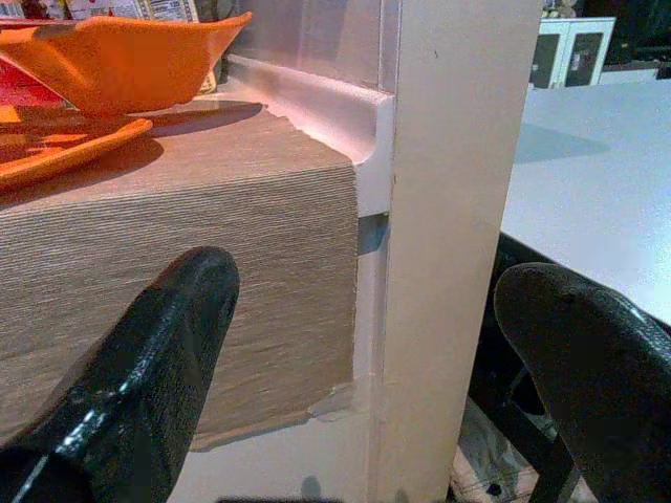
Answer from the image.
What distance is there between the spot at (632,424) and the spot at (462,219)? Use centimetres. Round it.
24
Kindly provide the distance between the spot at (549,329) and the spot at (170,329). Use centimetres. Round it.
7
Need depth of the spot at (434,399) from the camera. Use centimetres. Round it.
40
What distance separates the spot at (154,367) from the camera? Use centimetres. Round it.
6
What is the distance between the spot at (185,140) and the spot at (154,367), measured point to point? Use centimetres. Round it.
27
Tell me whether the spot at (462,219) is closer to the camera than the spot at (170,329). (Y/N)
N
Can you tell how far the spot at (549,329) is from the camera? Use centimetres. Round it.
8
